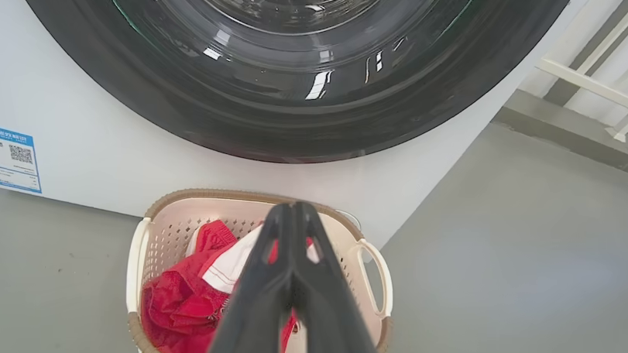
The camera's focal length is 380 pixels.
How far is the spot at (553, 328) away from the spot at (416, 337)? (Unit: cm) Roughly is fine. Reply in plain English. The vector from the spot at (553, 328) to the spot at (416, 337) has a length of 38 centimetres.
How far is the spot at (269, 182) away from the spot at (247, 38)? (Unit: cm) Roughly is fine. Reply in plain English. The vector from the spot at (269, 182) to the spot at (247, 38) has a length of 19 centimetres.
How far is the spot at (435, 221) away from the spot at (500, 352)? (Unit: cm) Roughly is fine. Reply in plain English. The vector from the spot at (435, 221) to the spot at (500, 352) has a length of 29 centimetres.
Estimate the distance from the camera to the spot at (553, 328). (Unit: cm) Roughly is fine. Reply in plain English. The distance between the lens and the spot at (553, 328) is 79 centimetres.
Is the separation between the spot at (416, 337) and the camera under 100 centimetres? yes
Say which is more distant from the camera: the spot at (247, 38) or the spot at (72, 206). Reply in plain English. Comparing the spot at (247, 38) with the spot at (72, 206), the object at greater depth is the spot at (72, 206).
What's the depth to the spot at (269, 182)? (Unit: cm) Roughly is fine. Reply in plain English. The range from the camera to the spot at (269, 182) is 51 centimetres.
depth of the spot at (435, 221)
(Unit: cm) Roughly is fine. Reply in plain English. Looking through the camera, the spot at (435, 221) is about 87 centimetres away.
